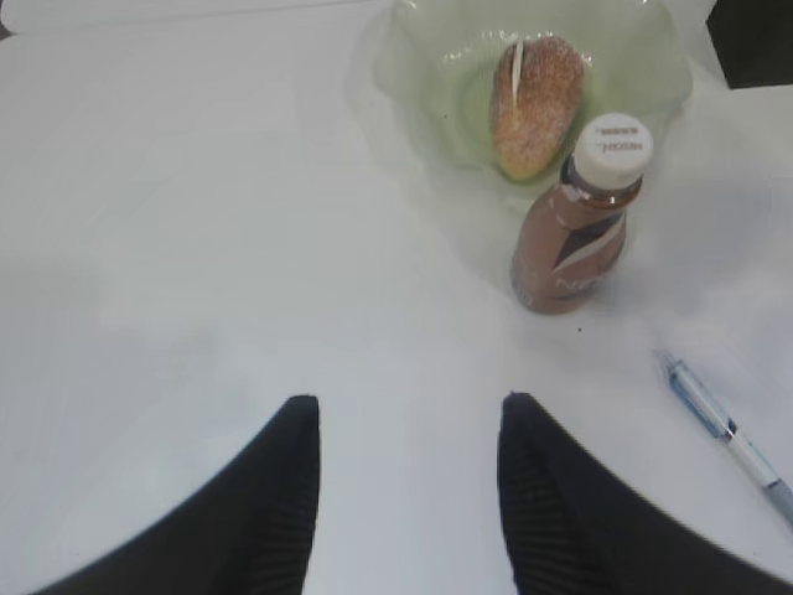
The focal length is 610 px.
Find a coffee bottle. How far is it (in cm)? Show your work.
Location: (571, 241)
Endpoints: (545, 192), (625, 237)
Apparent size = √((625 − 545)² + (237 − 192)²) = 92 px
Physical size ≈ 4.9 cm
Distance from the camera = focal length × physical size ÷ apparent size = 610 × 4.9 ÷ 92 = 32.5 cm
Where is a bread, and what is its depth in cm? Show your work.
Location: (538, 87)
Endpoints: (527, 177), (543, 37)
Apparent size = √((543 − 527)² + (177 − 37)²) = 141 px
Physical size ≈ 10.0 cm
Distance from the camera = focal length × physical size ÷ apparent size = 610 × 10.0 ÷ 141 = 43.3 cm
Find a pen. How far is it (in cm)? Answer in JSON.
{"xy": [682, 378], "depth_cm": 37.9}
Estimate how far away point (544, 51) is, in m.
0.42
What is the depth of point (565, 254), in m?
0.33
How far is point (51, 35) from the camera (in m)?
0.53
